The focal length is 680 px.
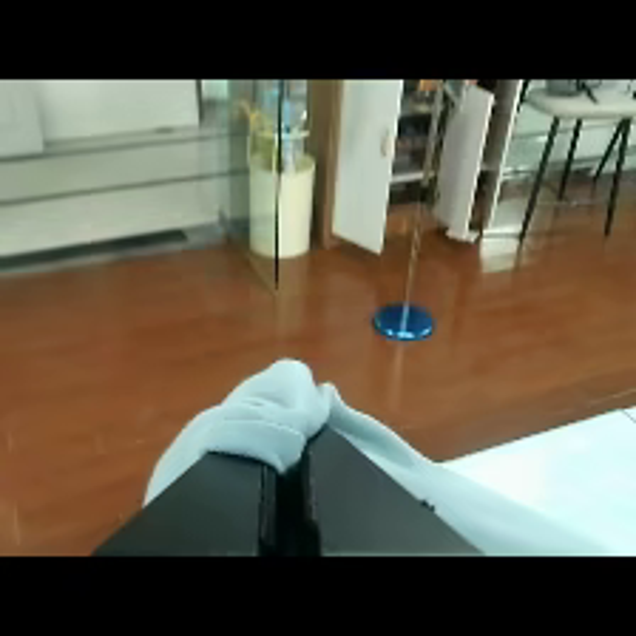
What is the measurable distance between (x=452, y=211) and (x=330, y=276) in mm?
631

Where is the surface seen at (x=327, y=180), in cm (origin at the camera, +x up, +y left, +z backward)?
(58.5, -12.4, -268.3)

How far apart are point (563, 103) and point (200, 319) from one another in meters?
1.67

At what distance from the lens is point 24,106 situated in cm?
245.8

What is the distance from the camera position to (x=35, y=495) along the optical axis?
5.549 ft

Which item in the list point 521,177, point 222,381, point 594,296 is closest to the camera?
point 222,381

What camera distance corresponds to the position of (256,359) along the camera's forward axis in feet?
7.23

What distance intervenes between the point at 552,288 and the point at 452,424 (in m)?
0.97

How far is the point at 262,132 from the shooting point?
2492mm

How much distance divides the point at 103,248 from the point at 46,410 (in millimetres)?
1018

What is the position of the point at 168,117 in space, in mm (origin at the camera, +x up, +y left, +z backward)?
(864, 521, -2786)

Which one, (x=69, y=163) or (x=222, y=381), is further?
(x=69, y=163)

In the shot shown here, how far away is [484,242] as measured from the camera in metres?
2.95

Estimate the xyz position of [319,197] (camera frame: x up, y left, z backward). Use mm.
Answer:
(532, -93, -2756)

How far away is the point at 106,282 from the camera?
259.3cm

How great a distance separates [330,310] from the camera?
96.69 inches

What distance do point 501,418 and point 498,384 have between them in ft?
0.54

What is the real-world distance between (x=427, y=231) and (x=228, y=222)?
871 millimetres

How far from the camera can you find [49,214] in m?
2.72

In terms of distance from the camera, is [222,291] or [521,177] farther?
[521,177]

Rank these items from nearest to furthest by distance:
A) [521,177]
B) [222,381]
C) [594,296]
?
[222,381] → [594,296] → [521,177]

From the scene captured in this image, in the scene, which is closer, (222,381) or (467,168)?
(222,381)

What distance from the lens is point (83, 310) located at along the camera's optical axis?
2418 mm
